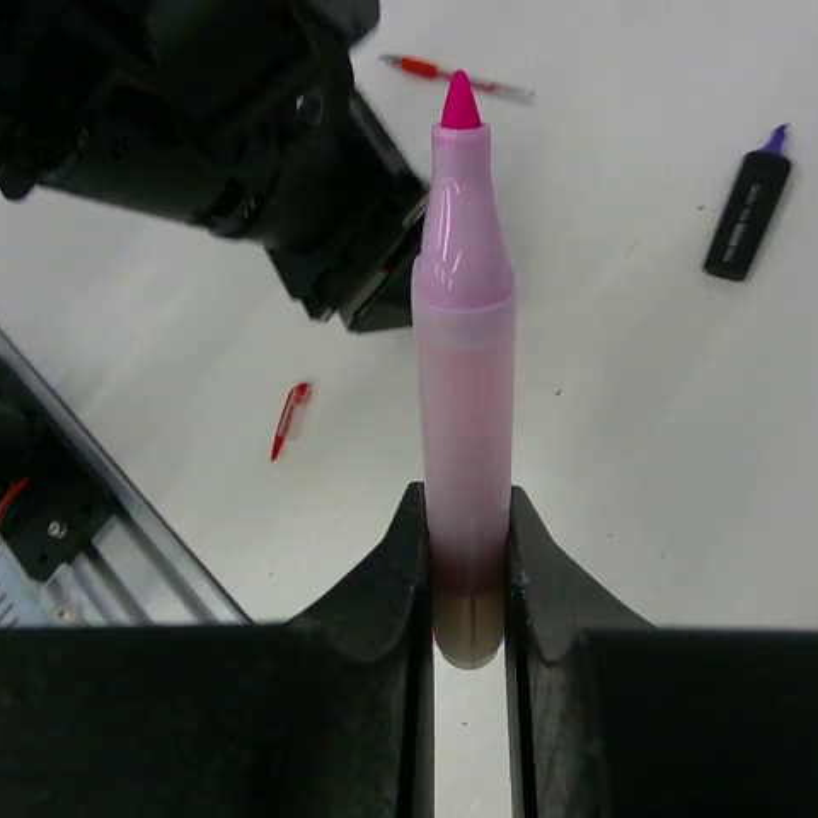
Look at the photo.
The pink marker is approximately 1.3 cm in width.
